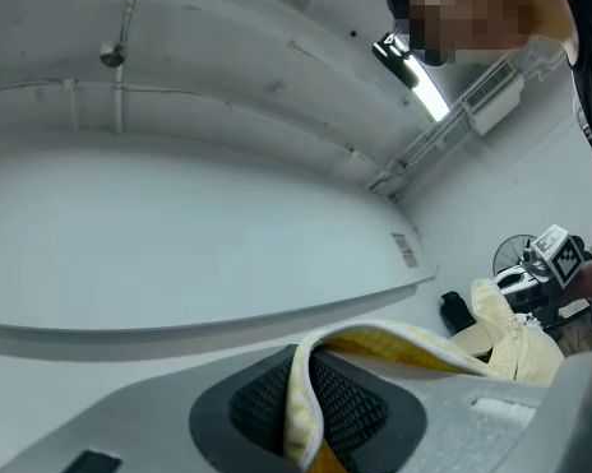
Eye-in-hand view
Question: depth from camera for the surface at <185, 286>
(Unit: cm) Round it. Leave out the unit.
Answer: 100

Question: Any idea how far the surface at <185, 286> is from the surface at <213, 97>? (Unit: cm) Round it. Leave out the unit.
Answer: 145

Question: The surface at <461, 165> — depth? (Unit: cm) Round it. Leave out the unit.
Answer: 231

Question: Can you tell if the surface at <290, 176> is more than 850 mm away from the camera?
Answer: yes

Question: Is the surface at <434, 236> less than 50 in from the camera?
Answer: no

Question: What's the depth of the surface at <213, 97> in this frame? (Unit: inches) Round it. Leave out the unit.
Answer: 53

